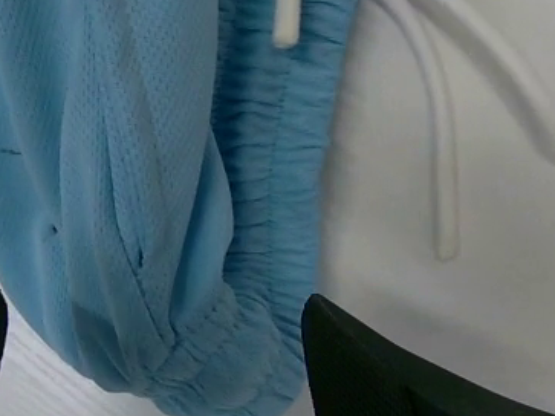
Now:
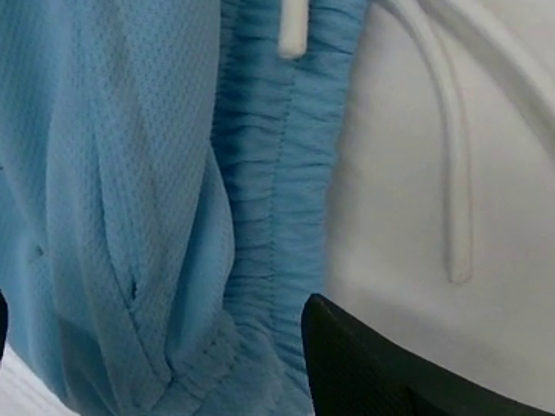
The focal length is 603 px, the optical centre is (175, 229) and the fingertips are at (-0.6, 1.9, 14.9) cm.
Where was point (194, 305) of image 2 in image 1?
[196, 274]
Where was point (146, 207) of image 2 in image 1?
[151, 182]
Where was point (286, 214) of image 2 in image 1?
[283, 194]
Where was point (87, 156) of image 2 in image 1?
[98, 137]
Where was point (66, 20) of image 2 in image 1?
[78, 14]
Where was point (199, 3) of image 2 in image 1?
out of view
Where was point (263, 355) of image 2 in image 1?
[261, 323]
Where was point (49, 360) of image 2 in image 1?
[63, 330]
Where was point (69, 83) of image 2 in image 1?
[81, 71]
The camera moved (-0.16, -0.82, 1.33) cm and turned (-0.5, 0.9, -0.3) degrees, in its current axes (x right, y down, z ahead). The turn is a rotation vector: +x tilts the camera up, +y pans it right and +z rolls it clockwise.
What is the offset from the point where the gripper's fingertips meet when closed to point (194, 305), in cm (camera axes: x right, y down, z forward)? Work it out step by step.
In image 1: (196, 274)
Lens distortion: small
With the camera's turn undone = (196, 274) rotated by (0.5, -0.9, 0.3) degrees = (186, 269)
Shift in y = 269 - 305 = -36 px
Pixels from centre = 269 - 229 = 40 px
Depth = (focal length * move down - pixels from centre * move ahead) / shift = (603 * (-0.82) - 40 * 1.33) / (-36) = (-494.46 - 53.2) / (-36) = -547.66 / (-36) = 15.2 cm
Right of the camera = (x - centre x) * depth / focal length = (194 - 175) * 15.2 / 603 = 0.5 cm
Down from the camera = (y - centre y) * depth / focal length = (305 - 229) * 15.2 / 603 = 1.9 cm
From the fingertips = (right, down, depth) - fingertips = (0.5, 1.9, 15.2) - (-0.6, 1.9, 14.9) = (1.1, 0.0, 0.3) cm
Would the fingertips close on that exact spot? yes
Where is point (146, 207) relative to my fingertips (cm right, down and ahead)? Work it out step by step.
In image 1: (151, 182)
Lens distortion: small
With the camera's turn undone = (151, 182) rotated by (0.5, -0.9, 0.3) degrees = (142, 177)
Shift in y = 177 - 207 = -30 px
Pixels from centre = 177 - 229 = -52 px
Depth = (focal length * move down - pixels from centre * move ahead) / shift = (603 * (-0.82) - (-52) * 1.33) / (-30) = (-494.46 - (-69.16)) / (-30) = -425.3 / (-30) = 14.2 cm
Right of the camera = (x - centre x) * depth / focal length = (146 - 175) * 14.2 / 603 = -0.7 cm
Down from the camera = (y - centre y) * depth / focal length = (207 - 229) * 14.2 / 603 = -0.5 cm
From the fingertips = (right, down, depth) - fingertips = (-0.7, -0.5, 14.2) - (-0.6, 1.9, 14.9) = (-0.1, -2.4, -0.7) cm
Would the fingertips close on that exact spot? no
